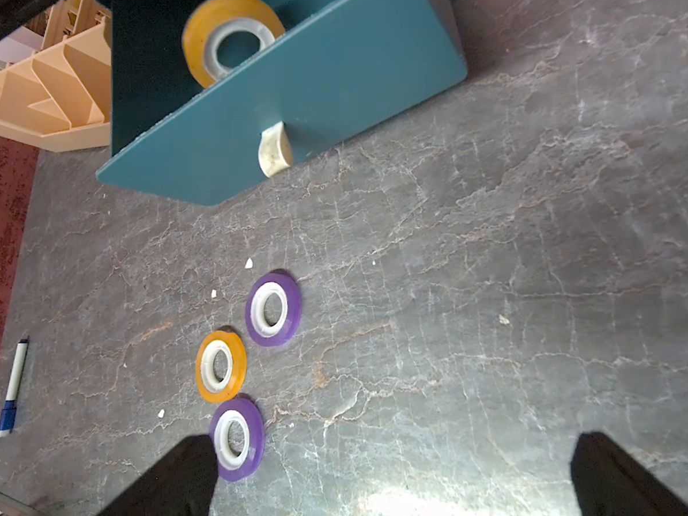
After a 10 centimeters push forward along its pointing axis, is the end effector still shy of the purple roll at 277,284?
Yes

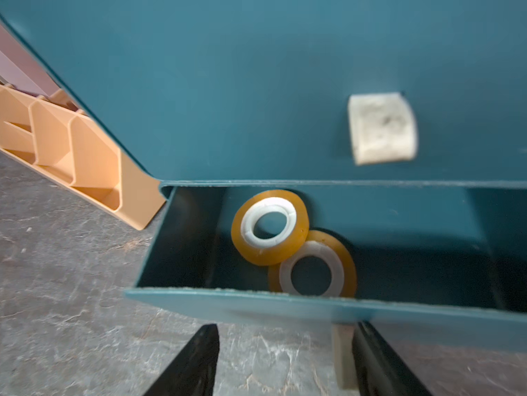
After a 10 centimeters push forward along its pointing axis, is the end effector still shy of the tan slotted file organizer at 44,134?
Yes

